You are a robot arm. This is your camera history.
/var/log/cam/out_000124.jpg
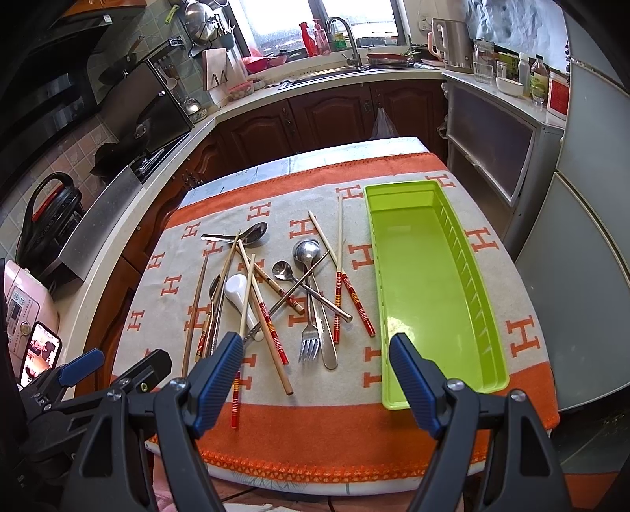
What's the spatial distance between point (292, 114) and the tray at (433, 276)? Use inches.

39.0 inches.

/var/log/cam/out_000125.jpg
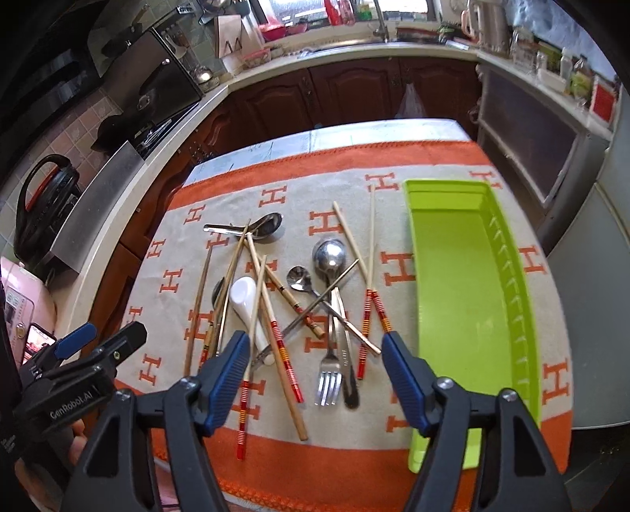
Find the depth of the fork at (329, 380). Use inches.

8.5 inches.

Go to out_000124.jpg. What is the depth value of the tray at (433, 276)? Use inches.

10.8 inches.

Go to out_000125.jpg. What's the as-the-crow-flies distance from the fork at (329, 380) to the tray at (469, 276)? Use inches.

7.3 inches.

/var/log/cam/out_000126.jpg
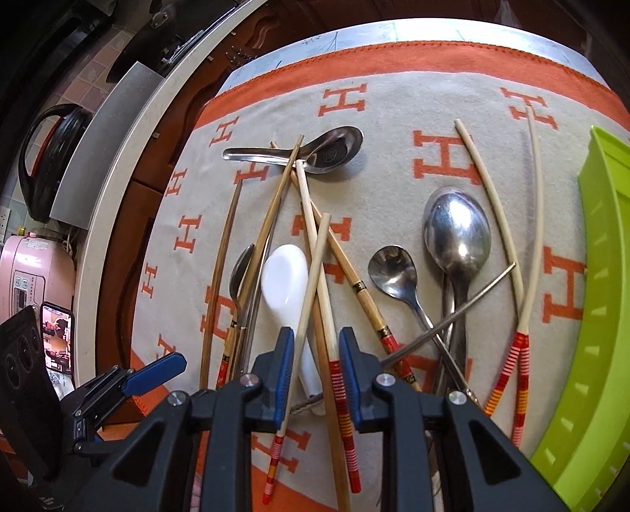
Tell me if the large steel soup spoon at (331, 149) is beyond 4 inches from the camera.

Yes.

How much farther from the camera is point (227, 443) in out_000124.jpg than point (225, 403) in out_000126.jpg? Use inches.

5.7 inches.

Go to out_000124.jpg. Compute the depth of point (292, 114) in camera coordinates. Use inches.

36.1 inches.

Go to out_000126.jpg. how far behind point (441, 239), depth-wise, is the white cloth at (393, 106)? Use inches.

1.6 inches.

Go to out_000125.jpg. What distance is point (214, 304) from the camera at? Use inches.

11.6 inches.

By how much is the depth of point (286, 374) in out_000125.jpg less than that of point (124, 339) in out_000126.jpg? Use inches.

4.7 inches.

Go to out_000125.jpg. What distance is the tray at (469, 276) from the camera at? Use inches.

9.0 inches.

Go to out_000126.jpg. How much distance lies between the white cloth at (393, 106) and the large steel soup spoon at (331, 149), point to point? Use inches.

2.8 inches.

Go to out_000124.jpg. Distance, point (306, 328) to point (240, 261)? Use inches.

6.7 inches.

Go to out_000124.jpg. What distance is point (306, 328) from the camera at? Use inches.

11.0 inches.

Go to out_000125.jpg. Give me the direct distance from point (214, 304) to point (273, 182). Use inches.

9.2 inches.

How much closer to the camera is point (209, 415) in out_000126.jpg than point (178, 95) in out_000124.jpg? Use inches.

31.5 inches.

